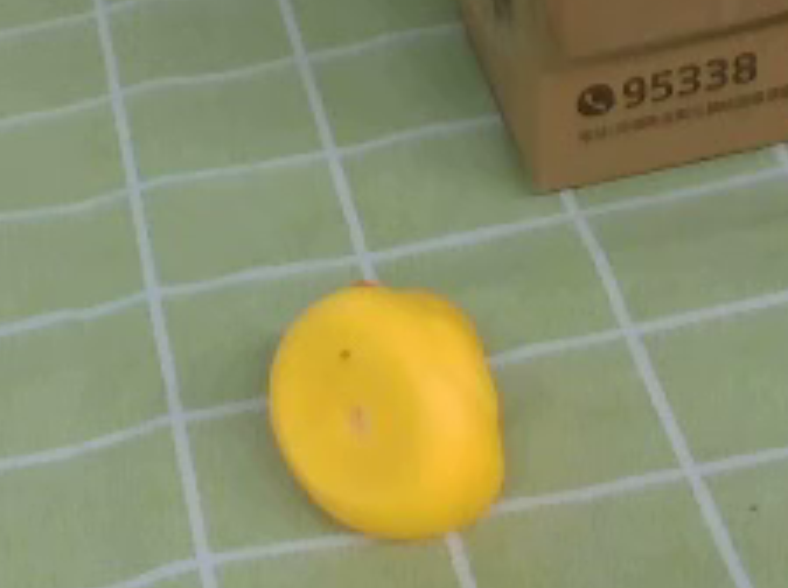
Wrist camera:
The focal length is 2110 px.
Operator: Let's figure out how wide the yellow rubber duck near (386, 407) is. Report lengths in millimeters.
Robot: Approx. 50 mm.
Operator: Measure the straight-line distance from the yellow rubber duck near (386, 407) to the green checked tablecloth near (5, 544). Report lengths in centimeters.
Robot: Approx. 8.8 cm.
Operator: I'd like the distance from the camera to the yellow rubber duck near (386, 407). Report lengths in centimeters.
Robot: Approx. 41.9 cm.
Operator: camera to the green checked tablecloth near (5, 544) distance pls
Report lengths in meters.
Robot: Approx. 0.447 m.
